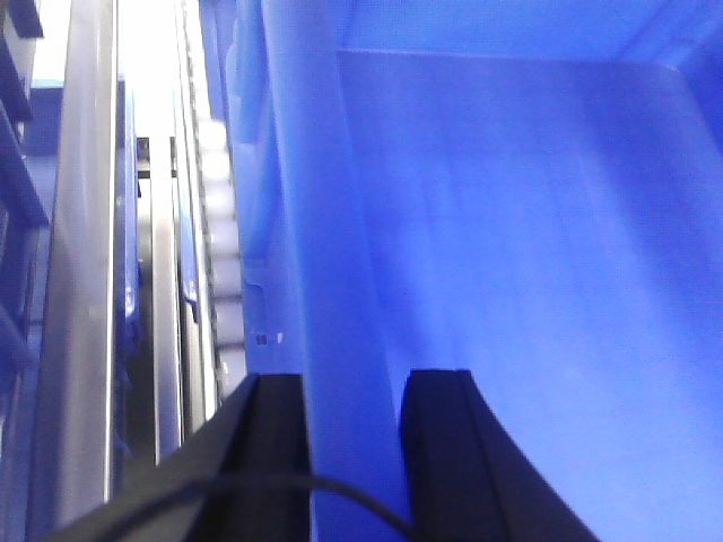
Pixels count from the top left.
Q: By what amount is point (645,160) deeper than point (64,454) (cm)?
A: 5.8
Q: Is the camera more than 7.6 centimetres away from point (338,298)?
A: yes
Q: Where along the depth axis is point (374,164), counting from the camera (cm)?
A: 30.6
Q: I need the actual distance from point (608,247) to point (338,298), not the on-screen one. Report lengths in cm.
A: 26.3
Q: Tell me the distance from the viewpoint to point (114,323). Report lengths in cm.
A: 33.5
